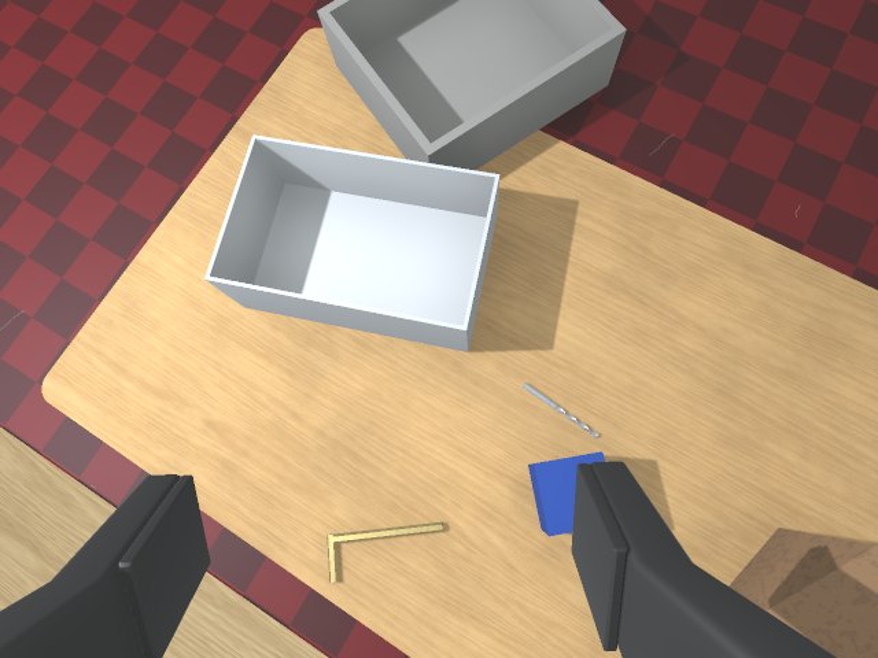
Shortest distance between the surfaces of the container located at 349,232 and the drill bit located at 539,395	0.04 m
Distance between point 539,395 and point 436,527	0.10 m
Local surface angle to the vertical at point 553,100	0°
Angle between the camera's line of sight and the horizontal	75°
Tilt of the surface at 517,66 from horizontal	0°
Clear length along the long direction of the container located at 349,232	0.15 m
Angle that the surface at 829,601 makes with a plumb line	55°
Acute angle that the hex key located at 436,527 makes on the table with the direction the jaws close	5°
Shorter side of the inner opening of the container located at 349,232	0.09 m
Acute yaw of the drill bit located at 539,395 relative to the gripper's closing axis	38°
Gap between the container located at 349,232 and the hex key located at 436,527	0.10 m
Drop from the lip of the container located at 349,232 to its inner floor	0.05 m
